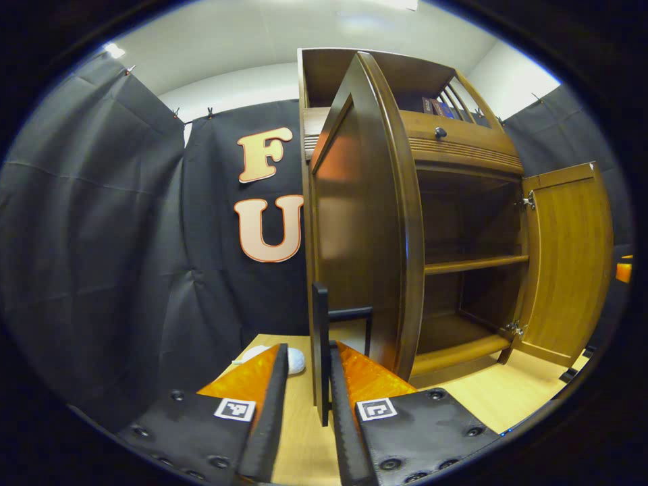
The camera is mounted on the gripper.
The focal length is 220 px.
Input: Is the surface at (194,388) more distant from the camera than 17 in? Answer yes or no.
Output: Yes
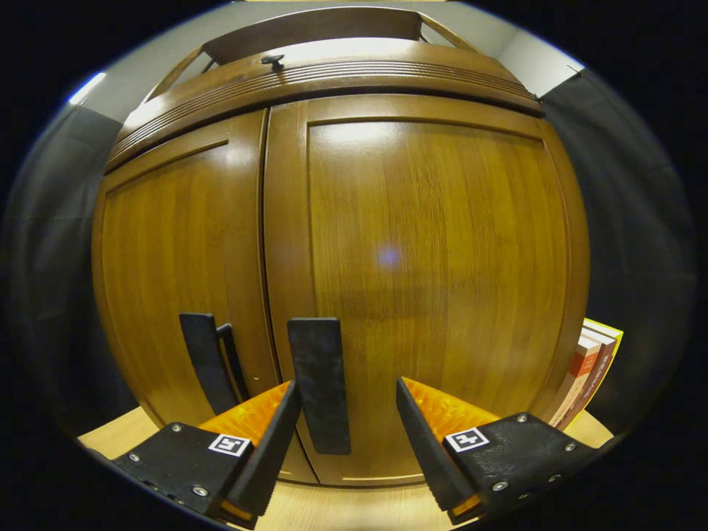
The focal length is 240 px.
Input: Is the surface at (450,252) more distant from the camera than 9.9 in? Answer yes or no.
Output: No
